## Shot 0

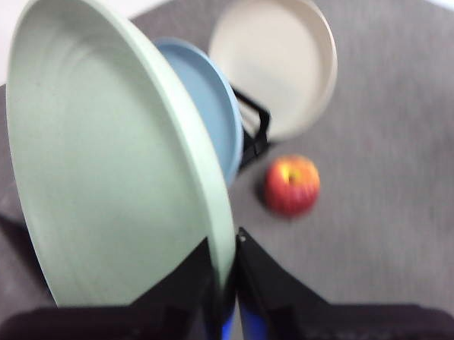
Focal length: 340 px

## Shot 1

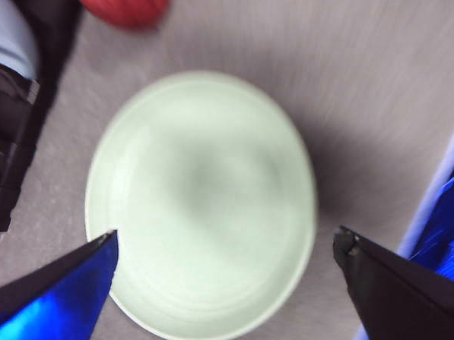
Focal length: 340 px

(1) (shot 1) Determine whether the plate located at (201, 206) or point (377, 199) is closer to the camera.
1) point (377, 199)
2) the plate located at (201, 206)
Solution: 1
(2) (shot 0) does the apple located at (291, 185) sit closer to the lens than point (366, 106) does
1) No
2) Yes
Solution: 2
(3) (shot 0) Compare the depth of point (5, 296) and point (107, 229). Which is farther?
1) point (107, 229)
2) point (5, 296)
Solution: 2
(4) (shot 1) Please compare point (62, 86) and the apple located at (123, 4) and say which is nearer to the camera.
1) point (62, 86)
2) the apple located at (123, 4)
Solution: 2
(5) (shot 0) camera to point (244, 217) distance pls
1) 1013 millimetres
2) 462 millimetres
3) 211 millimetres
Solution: 2
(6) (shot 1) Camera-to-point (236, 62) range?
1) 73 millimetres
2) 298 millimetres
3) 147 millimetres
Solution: 2
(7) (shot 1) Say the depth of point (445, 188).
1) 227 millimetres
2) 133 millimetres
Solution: 1
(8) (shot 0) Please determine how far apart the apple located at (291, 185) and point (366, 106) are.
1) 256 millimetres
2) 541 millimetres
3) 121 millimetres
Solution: 1
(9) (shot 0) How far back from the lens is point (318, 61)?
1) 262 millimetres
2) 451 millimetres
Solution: 2
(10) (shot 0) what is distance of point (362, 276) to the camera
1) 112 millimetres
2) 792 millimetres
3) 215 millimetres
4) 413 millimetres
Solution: 4
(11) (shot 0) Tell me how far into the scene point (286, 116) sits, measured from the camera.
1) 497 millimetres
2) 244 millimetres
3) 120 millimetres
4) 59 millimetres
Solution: 1
